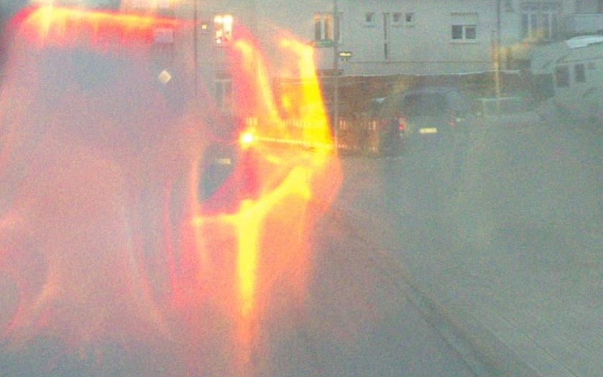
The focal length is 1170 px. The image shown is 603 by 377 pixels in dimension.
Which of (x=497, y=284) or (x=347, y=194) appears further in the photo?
(x=347, y=194)

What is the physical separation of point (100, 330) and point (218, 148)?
49.2 feet

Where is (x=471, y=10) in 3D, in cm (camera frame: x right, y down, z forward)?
(837, -832, 5705)

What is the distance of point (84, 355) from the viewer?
736 cm

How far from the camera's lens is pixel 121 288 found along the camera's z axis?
986 cm

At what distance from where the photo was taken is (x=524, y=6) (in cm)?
5926

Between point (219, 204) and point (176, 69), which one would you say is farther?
point (176, 69)

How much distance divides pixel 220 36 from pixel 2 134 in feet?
79.3

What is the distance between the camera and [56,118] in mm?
79550

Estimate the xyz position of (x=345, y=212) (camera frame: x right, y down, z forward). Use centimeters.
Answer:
(64, 34, 1726)

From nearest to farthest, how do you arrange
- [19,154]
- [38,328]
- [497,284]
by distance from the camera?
1. [38,328]
2. [497,284]
3. [19,154]

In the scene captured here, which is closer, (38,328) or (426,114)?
(38,328)

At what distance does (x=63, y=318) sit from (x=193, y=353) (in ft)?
4.99

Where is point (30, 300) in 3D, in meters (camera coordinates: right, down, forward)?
(-2.17, 0.85, 9.57)

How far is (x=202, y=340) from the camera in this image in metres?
7.99

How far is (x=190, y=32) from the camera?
55.0 meters

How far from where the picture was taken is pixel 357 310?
8967 millimetres

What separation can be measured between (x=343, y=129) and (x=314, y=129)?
10.4 ft

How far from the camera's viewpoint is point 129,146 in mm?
64727

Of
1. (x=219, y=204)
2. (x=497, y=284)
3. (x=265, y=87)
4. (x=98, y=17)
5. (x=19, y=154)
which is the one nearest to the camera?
(x=497, y=284)

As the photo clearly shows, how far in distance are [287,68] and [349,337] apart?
4762 cm

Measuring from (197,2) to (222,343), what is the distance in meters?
48.2

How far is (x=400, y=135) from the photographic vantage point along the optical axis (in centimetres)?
3378
